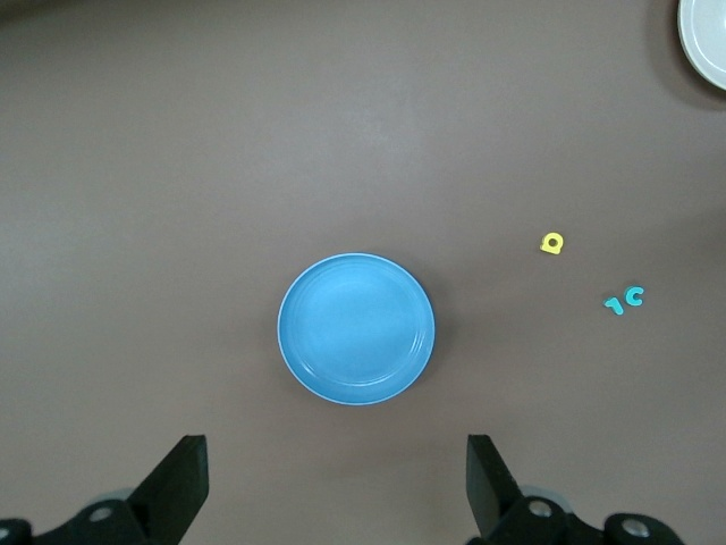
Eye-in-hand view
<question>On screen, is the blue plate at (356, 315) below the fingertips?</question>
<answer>No.</answer>
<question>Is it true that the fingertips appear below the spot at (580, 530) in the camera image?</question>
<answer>No.</answer>
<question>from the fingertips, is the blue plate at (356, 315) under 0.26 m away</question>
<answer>No.</answer>
